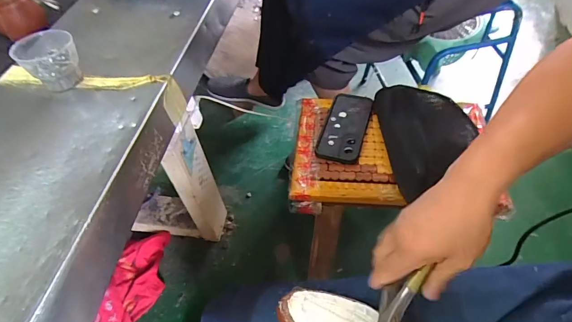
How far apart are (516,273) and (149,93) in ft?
1.496

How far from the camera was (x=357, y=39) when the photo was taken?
87.5 centimetres

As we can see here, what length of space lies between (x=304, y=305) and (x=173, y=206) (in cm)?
73.1

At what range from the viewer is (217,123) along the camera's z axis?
1.345 m

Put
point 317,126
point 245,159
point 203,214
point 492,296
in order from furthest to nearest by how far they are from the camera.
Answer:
point 245,159, point 203,214, point 317,126, point 492,296

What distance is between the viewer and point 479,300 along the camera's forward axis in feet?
1.228

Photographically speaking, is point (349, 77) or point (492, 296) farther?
point (349, 77)

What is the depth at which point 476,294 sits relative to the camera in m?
0.378

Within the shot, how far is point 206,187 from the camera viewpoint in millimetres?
915

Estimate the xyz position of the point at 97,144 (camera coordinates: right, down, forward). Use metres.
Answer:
(-0.195, -0.017, 0.373)

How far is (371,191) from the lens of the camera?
59.9 centimetres

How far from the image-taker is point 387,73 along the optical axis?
1574 mm

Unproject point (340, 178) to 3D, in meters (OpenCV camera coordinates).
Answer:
(0.095, 0.030, 0.619)

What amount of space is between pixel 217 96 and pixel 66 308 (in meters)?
1.099

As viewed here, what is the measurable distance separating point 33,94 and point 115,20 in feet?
0.542

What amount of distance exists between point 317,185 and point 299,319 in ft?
0.871

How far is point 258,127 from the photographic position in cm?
137.2

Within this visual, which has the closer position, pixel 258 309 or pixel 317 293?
pixel 317 293

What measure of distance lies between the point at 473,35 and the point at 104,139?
41.29 inches

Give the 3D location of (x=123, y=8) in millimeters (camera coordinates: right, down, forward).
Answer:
(-249, -233, 551)

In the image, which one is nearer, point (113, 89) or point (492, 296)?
point (492, 296)

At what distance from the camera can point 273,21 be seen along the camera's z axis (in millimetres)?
864

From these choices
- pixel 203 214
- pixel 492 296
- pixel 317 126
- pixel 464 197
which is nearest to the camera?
pixel 464 197
